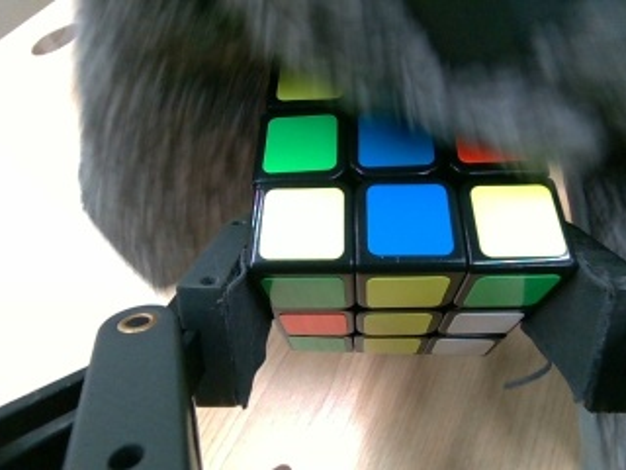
distance camera point (491,363)
Measure in meters. Number only.
Answer: 0.141
how far away is point (583,331) from the camera in this shot
Measure in meters. Number only.
Answer: 0.069
distance from camera to point (319,449)? Measure in meters. Number only.
Answer: 0.143
Give the depth of point (419,145) relative to the camera. Measure in meters. Number only.
Answer: 0.082
I want to know how far point (45,351) is from the camera. Measure in meters. Number only.
Answer: 0.202
From where this photo was taken, how far away is point (292,108)? Measure in meters. Number only.
Answer: 0.090
